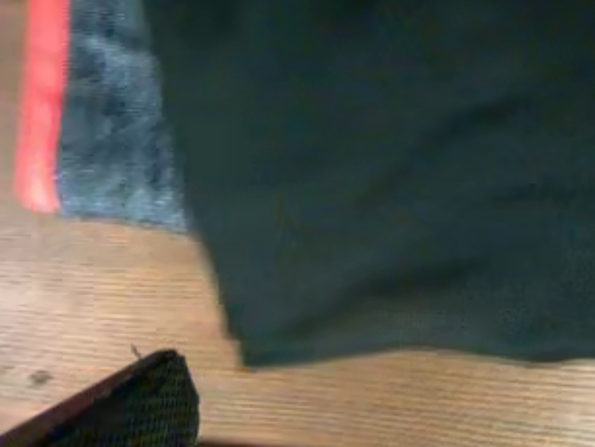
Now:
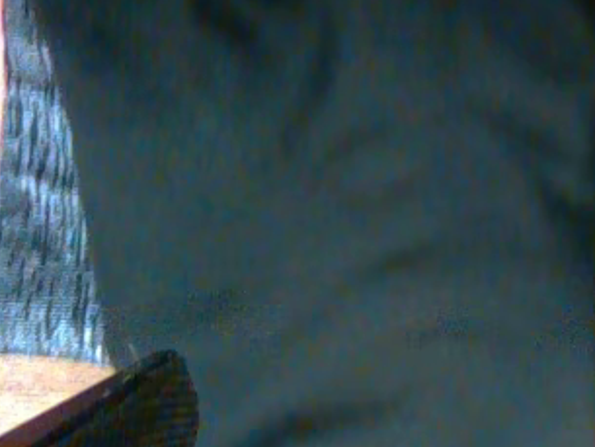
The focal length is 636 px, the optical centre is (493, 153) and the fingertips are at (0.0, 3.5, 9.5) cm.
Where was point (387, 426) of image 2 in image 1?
[470, 293]
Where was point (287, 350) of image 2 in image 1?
[365, 216]
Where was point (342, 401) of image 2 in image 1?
[423, 265]
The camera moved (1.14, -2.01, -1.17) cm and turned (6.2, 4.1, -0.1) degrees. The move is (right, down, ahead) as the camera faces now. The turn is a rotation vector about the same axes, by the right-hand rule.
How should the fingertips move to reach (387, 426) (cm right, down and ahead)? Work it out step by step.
Match in image 1: (470, 293)
Lens distortion: small
Without the rotation = (470, 293) rotated by (-6.2, -4.1, 0.1) degrees = (422, 368)
Shift in y = 368 - 426 = -58 px
Pixels from centre = 368 - 153 = 215 px
Depth = (focal length × move down - pixels from centre × move ahead) / shift = (636 × (-2.01) - 215 × (-1.17)) / (-58) = (-1278.36 - (-251.55)) / (-58) = -1026.81 / (-58) = 17.7 cm
Right of the camera = (x - centre x) × depth / focal length = (387 - 493) × 17.7 / 636 = -2.9 cm
Down from the camera = (y - centre y) × depth / focal length = (426 - 153) × 17.7 / 636 = 7.6 cm
Offset = (right, down, depth) - fingertips = (-2.9, 7.6, 17.7) - (0.0, 3.5, 9.5) = (-2.9, 4.1, 8.2) cm
Would closing now pinch that exact spot? no
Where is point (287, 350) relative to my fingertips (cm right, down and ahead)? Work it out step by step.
Match in image 1: (365, 216)
Lens distortion: small
Without the rotation = (365, 216) rotated by (-6.2, -4.1, 0.1) degrees = (314, 288)
Shift in y = 288 - 350 = -62 px
Pixels from centre = 288 - 153 = 135 px
Depth = (focal length × move down - pixels from centre × move ahead) / shift = (636 × (-2.01) - 135 × (-1.17)) / (-62) = (-1278.36 - (-157.95)) / (-62) = -1120.41 / (-62) = 18.1 cm
Right of the camera = (x - centre x) × depth / focal length = (287 - 493) × 18.1 / 636 = -5.9 cm
Down from the camera = (y - centre y) × depth / focal length = (350 - 153) × 18.1 / 636 = 5.6 cm
Offset = (right, down, depth) - fingertips = (-5.9, 5.6, 18.1) - (0.0, 3.5, 9.5) = (-5.9, 2.1, 8.6) cm
Would closing now pinch that exact spot? no
